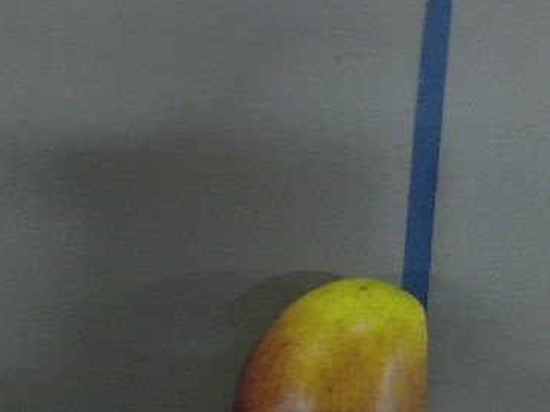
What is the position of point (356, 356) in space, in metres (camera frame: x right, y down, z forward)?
(0.026, 0.047, 0.221)

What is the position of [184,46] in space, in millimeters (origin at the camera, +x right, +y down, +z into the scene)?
(-31, -54, 243)

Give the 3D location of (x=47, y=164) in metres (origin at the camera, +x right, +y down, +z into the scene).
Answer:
(-0.077, -0.014, 0.236)

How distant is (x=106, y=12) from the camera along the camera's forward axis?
0.238 m

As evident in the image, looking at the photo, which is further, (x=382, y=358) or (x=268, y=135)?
(x=268, y=135)

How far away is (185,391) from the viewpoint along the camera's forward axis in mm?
245

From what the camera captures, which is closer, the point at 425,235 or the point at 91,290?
the point at 91,290

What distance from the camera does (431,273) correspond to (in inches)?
10.24

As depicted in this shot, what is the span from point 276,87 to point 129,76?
1.99 inches

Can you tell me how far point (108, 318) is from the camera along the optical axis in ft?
0.785

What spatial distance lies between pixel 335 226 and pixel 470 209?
0.162 feet

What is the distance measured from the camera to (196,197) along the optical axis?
244 mm

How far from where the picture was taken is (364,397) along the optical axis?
0.718ft

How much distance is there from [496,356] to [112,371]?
0.140m

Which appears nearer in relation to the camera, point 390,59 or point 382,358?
point 382,358

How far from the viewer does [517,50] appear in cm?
26.4

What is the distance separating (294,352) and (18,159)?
11.3cm

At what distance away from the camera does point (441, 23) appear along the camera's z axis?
0.851ft

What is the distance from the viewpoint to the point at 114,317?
0.786 feet

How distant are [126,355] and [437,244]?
0.118 metres

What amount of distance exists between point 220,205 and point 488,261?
99 mm
